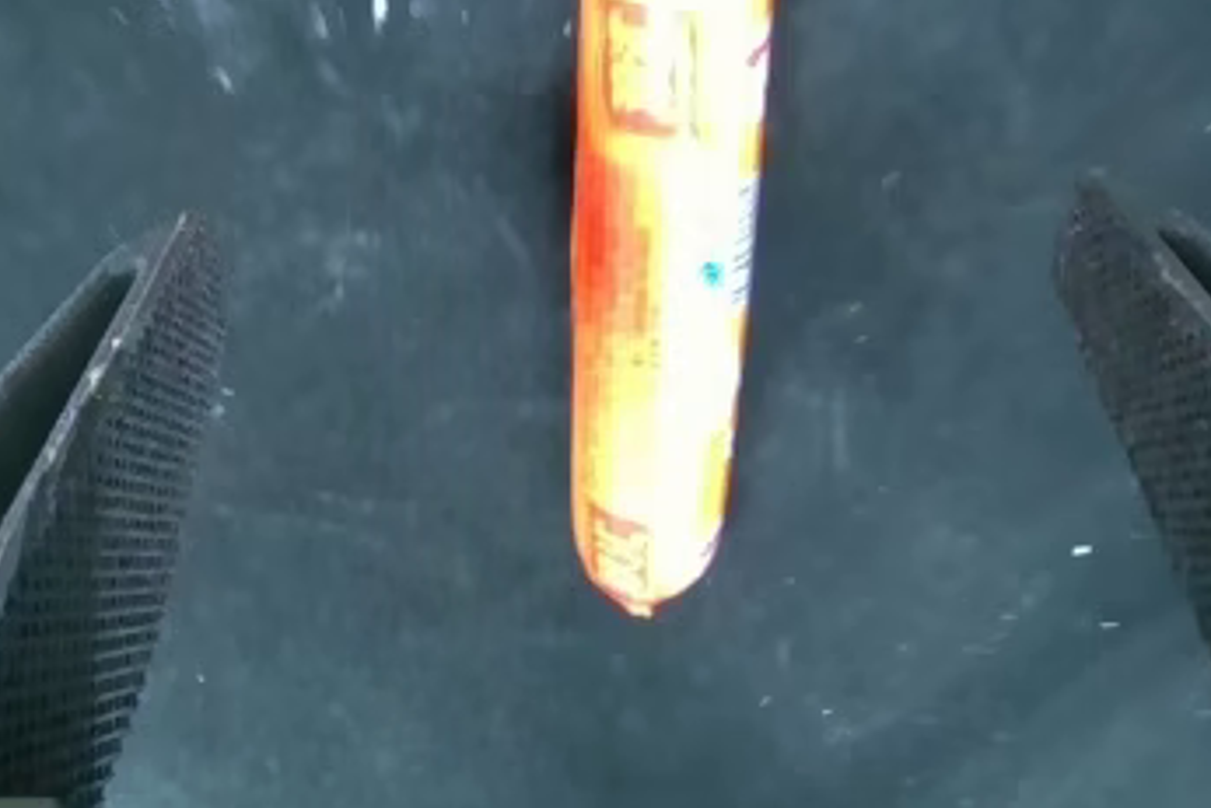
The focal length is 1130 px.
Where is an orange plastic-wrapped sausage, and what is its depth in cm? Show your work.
Pixel: (670, 138)
Opposite edges: (579, 126), (761, 133)
Apparent size = √((761 - 579)² + (133 - 126)²) = 182 px
Real size ≈ 2.8 cm
Distance from the camera = focal length · real size / apparent size = 1130 · 2.8 / 182 = 17.4 cm
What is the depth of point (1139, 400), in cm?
10.9
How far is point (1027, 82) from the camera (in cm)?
19.9
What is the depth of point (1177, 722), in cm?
25.7
